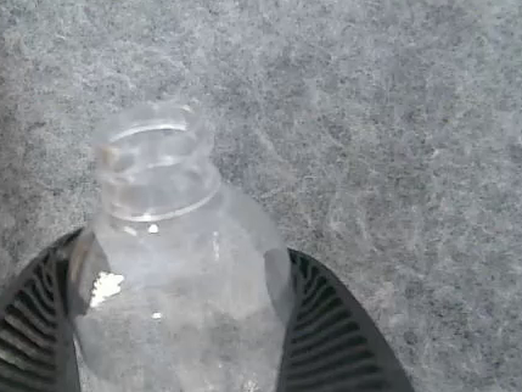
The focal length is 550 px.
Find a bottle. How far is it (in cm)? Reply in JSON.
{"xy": [181, 296], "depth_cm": 11.6}
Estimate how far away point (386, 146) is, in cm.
19.0
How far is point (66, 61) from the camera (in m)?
0.218
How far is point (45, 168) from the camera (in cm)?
20.9
